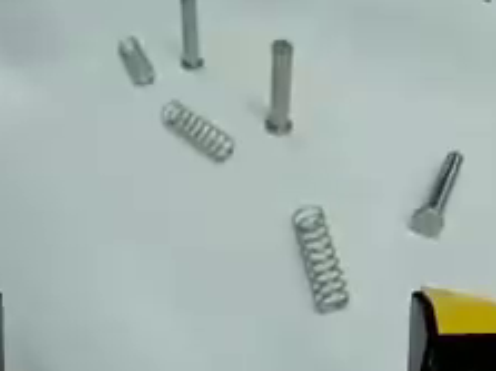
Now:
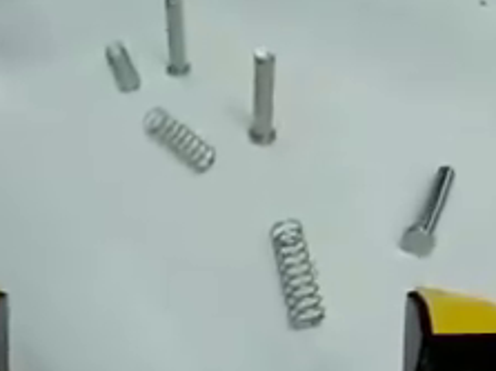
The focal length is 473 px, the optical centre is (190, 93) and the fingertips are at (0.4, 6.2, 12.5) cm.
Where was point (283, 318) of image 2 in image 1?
[306, 302]
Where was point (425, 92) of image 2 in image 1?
[432, 84]
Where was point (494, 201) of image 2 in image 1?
out of view
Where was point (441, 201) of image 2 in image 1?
[450, 182]
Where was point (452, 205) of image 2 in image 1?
[460, 185]
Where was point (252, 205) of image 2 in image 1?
[270, 194]
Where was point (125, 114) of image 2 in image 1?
[140, 107]
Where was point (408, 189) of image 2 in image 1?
[417, 175]
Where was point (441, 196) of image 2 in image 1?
[450, 178]
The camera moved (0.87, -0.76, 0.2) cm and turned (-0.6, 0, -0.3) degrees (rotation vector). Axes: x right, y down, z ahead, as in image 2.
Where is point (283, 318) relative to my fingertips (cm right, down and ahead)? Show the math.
In image 1: (306, 302)
Lens distortion: too large to triangulate
Depth ≈ 18.4 cm
Right of the camera ≈ 4.0 cm
Down from the camera ≈ 9.7 cm
From the fingertips = (right, down, depth) - fingertips = (4.0, 9.7, 18.4) - (0.4, 6.2, 12.5) = (3.6, 3.5, 5.9) cm
Would closing now pinch that exact spot? no
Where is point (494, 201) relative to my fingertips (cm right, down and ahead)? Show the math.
In image 1: out of view, so can't triangulate
Depth ≈ 22.2 cm
Right of the camera ≈ 17.2 cm
Down from the camera ≈ 6.1 cm
From the fingertips = (right, down, depth) - fingertips = (17.2, 6.1, 22.2) - (0.4, 6.2, 12.5) = (16.8, -0.1, 9.7) cm
Would closing now pinch that exact spot? no
